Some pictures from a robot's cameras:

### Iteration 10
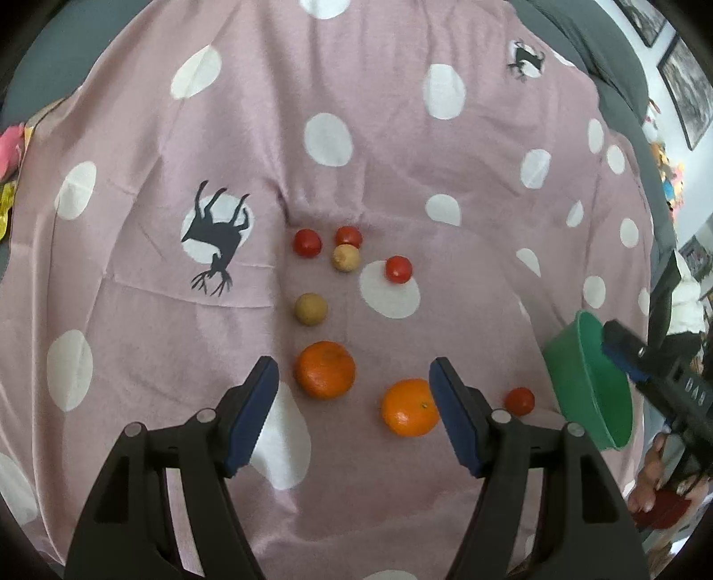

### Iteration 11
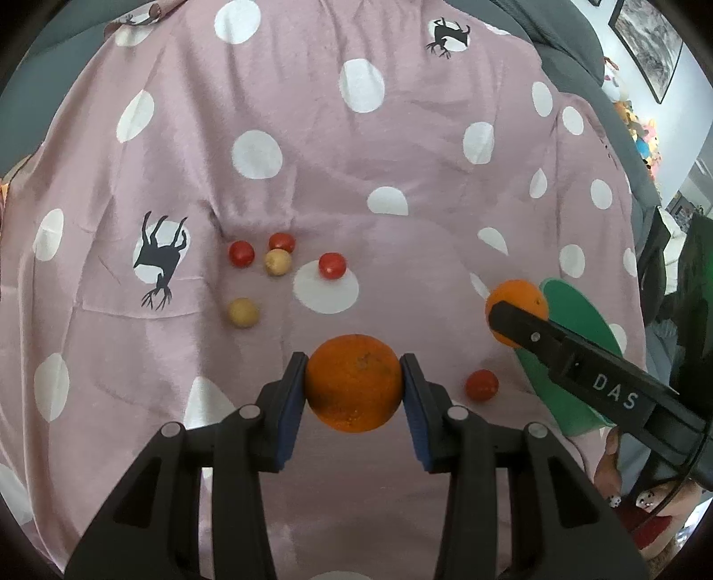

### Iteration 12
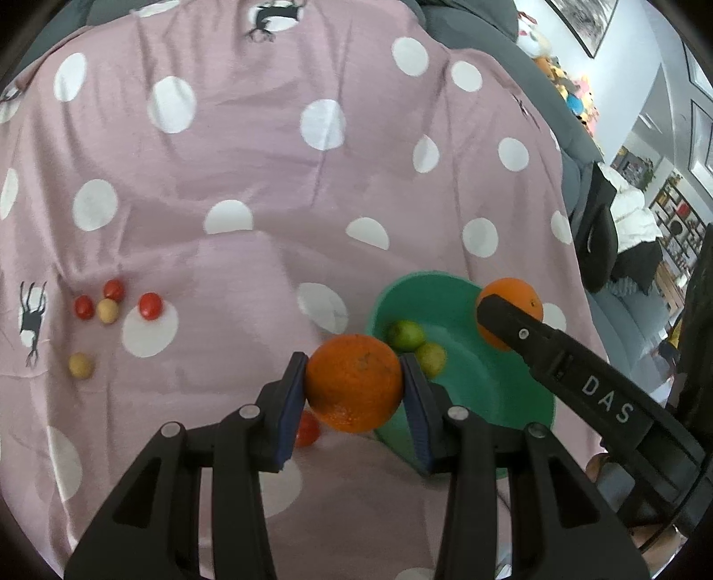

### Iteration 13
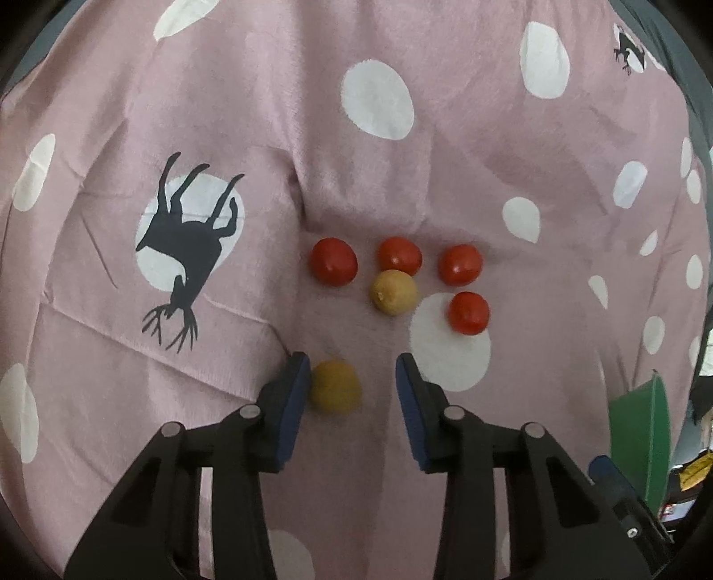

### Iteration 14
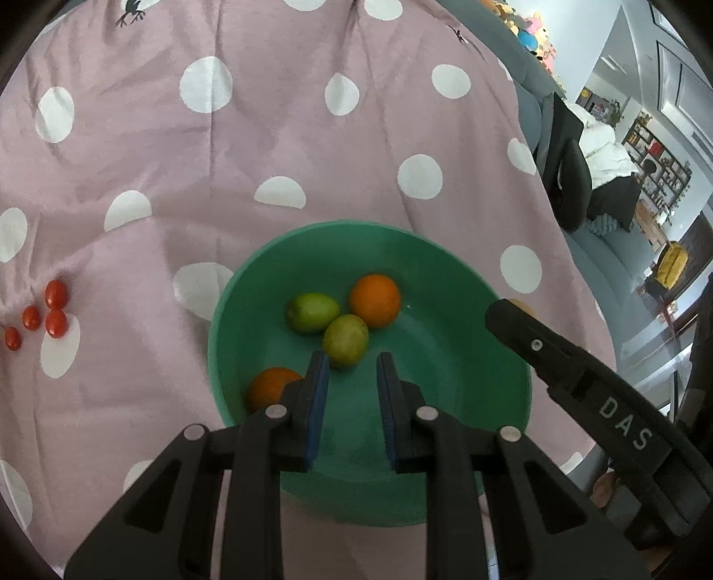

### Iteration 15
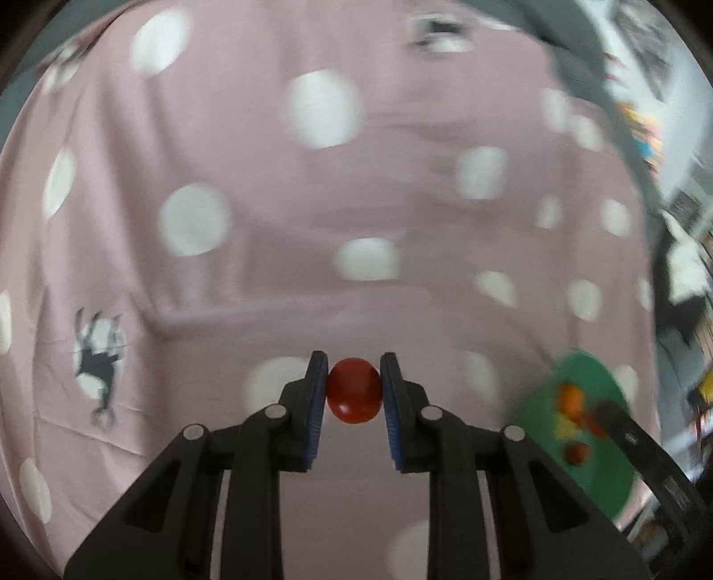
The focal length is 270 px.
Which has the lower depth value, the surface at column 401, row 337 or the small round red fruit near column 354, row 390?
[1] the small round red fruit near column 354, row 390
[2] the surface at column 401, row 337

[1] the small round red fruit near column 354, row 390

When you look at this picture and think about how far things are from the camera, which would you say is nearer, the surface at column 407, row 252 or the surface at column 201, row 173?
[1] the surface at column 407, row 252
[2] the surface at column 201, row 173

[2] the surface at column 201, row 173

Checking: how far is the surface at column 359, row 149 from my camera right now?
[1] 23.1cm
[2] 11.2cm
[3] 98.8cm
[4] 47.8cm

[1] 23.1cm

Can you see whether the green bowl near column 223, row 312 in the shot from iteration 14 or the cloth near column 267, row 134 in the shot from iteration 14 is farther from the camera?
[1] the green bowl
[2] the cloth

[2] the cloth

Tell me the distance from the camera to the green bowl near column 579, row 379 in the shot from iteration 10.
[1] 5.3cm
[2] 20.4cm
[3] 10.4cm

[2] 20.4cm

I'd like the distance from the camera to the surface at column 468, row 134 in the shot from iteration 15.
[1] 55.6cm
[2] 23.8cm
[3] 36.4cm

[2] 23.8cm

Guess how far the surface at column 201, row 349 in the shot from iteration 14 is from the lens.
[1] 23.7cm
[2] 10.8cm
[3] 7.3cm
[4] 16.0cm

[4] 16.0cm

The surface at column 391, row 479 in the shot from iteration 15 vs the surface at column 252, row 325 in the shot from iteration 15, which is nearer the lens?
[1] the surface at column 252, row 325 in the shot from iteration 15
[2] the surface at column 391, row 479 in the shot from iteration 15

[2] the surface at column 391, row 479 in the shot from iteration 15

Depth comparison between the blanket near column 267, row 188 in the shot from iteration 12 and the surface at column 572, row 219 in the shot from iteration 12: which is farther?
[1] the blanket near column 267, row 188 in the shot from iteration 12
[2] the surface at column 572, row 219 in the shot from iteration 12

[2] the surface at column 572, row 219 in the shot from iteration 12

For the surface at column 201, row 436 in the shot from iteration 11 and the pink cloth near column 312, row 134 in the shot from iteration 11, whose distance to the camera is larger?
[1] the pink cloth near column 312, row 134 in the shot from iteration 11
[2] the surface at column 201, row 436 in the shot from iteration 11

[1] the pink cloth near column 312, row 134 in the shot from iteration 11

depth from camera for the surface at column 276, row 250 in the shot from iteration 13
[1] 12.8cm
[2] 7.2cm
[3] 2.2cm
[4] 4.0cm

[1] 12.8cm

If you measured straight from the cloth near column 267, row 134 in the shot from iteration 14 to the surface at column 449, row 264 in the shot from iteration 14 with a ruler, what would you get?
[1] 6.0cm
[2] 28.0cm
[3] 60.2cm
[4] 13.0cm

[2] 28.0cm

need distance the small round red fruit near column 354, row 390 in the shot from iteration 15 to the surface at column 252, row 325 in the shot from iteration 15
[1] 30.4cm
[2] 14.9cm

[2] 14.9cm

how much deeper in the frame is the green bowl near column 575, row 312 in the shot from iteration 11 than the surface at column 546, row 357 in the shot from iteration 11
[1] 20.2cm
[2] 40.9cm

[1] 20.2cm

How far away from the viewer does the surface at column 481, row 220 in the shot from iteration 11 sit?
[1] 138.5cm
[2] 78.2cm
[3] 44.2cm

[3] 44.2cm

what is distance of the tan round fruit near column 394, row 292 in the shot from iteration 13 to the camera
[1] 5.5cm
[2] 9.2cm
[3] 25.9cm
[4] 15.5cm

[4] 15.5cm

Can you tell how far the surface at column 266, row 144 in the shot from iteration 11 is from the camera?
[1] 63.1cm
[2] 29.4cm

[2] 29.4cm

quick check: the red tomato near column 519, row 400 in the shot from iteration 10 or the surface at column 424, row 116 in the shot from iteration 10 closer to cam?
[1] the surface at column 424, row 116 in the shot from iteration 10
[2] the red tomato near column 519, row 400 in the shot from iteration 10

[2] the red tomato near column 519, row 400 in the shot from iteration 10

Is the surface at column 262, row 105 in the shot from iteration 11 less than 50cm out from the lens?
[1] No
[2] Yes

[2] Yes

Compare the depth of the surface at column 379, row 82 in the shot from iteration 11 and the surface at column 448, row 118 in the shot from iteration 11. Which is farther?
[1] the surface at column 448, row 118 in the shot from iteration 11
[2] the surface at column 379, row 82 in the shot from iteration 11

[1] the surface at column 448, row 118 in the shot from iteration 11

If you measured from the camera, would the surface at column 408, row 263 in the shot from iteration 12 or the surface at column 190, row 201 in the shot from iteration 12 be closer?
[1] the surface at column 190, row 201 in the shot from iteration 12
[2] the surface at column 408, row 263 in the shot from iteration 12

[1] the surface at column 190, row 201 in the shot from iteration 12

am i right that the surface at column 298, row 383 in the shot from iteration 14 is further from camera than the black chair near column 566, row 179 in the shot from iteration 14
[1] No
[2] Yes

[1] No

